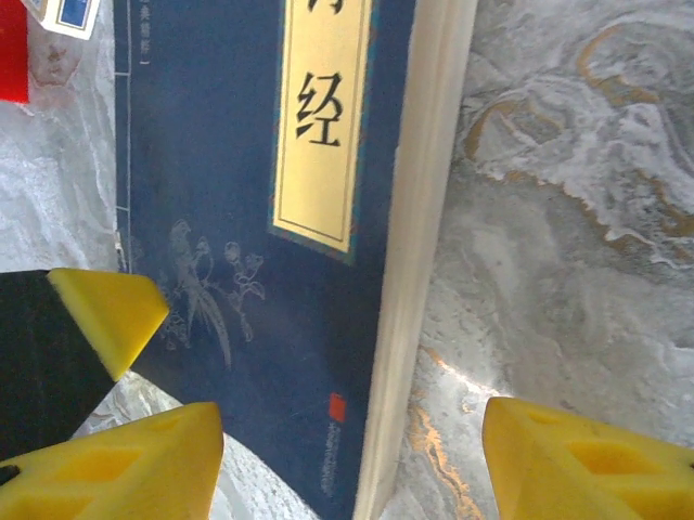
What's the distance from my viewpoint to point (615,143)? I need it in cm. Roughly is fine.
8

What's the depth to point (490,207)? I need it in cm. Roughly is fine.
10

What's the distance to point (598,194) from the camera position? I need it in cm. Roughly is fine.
9

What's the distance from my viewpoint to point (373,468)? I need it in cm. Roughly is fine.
12

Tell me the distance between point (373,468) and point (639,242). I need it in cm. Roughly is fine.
9

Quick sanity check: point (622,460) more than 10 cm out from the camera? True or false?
False

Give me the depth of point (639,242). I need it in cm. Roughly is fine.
8

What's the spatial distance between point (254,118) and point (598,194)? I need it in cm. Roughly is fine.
9

